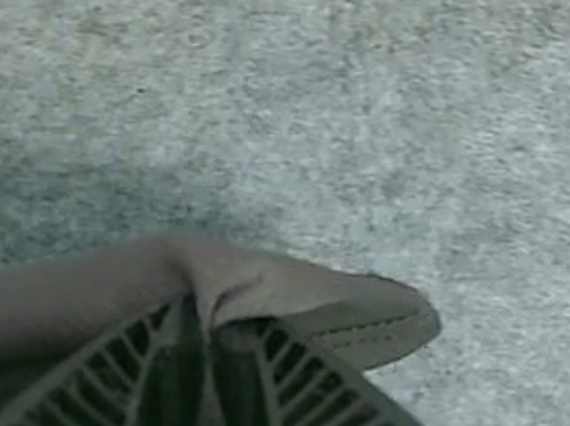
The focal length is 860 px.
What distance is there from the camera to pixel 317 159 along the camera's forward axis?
0.764 feet

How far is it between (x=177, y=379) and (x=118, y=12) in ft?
0.473

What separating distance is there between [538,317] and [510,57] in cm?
7.4

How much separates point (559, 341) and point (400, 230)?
1.96 inches

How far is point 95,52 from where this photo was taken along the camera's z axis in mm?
235

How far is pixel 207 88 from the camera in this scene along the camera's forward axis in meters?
0.235

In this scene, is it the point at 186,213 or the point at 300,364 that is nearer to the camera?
the point at 300,364

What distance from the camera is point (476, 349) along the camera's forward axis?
0.736ft

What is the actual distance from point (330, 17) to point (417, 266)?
0.246ft

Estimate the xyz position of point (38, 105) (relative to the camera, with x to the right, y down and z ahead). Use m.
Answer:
(-0.066, -0.029, 0.230)

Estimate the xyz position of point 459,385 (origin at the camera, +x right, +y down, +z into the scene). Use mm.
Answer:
(44, 44, 222)

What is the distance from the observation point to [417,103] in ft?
0.785

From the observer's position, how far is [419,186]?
23.4 centimetres

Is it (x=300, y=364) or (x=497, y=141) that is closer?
(x=300, y=364)

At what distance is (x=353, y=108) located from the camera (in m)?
0.237

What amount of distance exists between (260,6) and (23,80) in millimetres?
69

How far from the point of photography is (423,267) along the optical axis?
0.749 ft

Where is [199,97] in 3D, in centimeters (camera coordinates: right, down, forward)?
(-2.3, -3.2, 23.4)

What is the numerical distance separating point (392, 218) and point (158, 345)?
4.85 inches

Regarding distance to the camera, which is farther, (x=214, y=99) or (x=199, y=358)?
(x=214, y=99)

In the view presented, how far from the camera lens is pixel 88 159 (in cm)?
22.8
